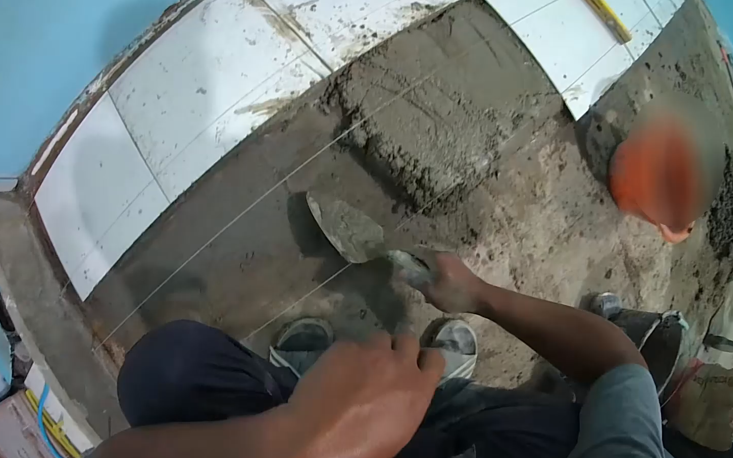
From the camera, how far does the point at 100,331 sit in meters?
0.57

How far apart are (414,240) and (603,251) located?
509mm

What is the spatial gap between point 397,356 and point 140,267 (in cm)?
60.5

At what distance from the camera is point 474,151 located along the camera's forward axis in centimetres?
55.2

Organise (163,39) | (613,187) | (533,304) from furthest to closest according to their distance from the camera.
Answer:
(613,187) > (163,39) > (533,304)

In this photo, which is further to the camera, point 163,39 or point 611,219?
point 611,219

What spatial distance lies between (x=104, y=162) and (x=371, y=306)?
0.66m

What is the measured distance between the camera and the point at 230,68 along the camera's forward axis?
0.51 m

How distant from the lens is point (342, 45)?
20.23 inches

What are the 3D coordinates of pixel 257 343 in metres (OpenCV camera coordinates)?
(-0.221, 0.238, 0.593)

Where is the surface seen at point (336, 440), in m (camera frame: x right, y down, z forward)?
(-0.014, 0.126, 0.157)

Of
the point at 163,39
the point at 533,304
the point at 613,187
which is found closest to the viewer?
the point at 533,304

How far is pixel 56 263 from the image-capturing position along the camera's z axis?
1.758 feet

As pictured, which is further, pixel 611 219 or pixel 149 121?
pixel 611 219

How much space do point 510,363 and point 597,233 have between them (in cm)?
37.5

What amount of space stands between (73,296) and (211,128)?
62.8cm

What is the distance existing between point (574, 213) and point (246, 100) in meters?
0.73

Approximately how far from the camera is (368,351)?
20.8 cm

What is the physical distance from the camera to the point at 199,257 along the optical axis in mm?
576

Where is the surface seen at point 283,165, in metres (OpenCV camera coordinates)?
(-0.157, -0.122, 0.582)

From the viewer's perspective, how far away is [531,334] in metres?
0.36

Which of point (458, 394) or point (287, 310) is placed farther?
point (287, 310)

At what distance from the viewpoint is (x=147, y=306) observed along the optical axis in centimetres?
57.7
